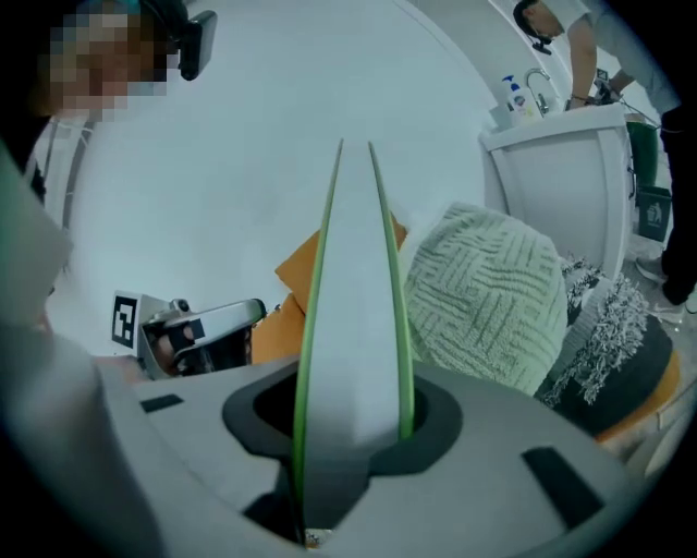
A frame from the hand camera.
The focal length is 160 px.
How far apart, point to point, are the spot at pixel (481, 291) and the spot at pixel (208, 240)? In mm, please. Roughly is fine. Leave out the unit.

810

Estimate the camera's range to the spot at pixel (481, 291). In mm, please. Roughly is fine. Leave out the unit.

192

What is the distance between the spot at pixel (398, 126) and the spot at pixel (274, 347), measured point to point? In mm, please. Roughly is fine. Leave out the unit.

798

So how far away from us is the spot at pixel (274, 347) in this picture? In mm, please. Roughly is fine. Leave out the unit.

431

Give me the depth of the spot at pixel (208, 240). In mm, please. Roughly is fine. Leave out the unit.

519

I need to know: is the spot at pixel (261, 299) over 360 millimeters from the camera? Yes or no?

Yes.

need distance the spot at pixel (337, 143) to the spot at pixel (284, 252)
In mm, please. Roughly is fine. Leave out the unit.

403

